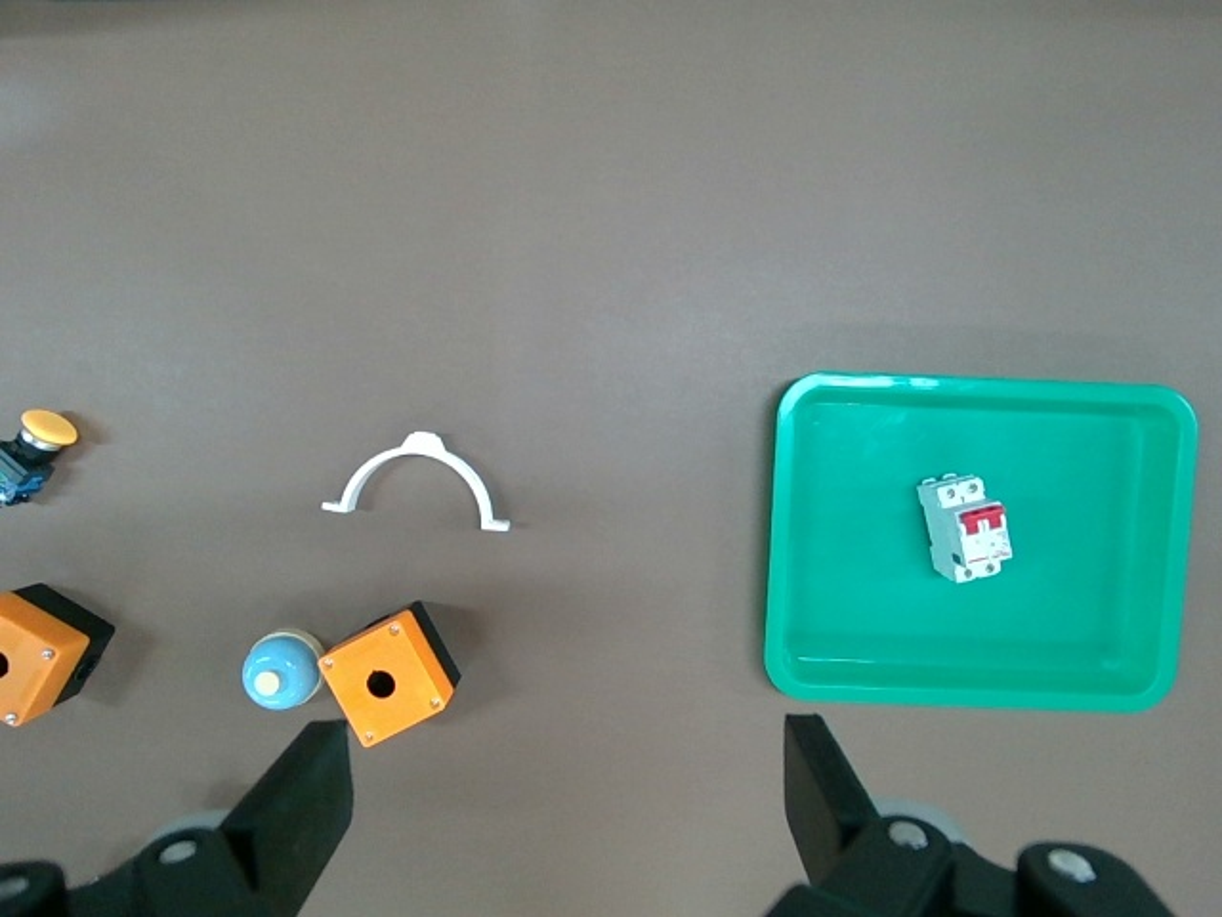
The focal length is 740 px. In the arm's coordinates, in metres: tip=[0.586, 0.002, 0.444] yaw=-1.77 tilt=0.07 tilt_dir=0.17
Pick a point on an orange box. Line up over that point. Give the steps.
Orange box: pixel (392, 677)
Where the gripper would land: (611, 506)
Error right in the picture ~ -0.166 m
Error up in the picture ~ -0.120 m
Picture right, in the arm's axes = (cos(yaw), sin(yaw)) = (cos(-1.77), sin(-1.77)) = (-0.198, -0.980)
Picture up, in the arm's axes = (-sin(yaw), cos(yaw)) = (0.980, -0.198)
Move = error right * picture right + error up * picture up = -0.166 * (-0.198, -0.980) + (-0.120) * (0.980, -0.198) = (-0.085, 0.186) m
New position = tip + move = (0.586, 0.002) + (-0.085, 0.186) = (0.501, 0.188) m
Distance to move = sqrt((-0.085)**2 + 0.186**2) = 0.205 m
Lined up before the move (within 0.02 m)? 0.205 >= 0.02, so no
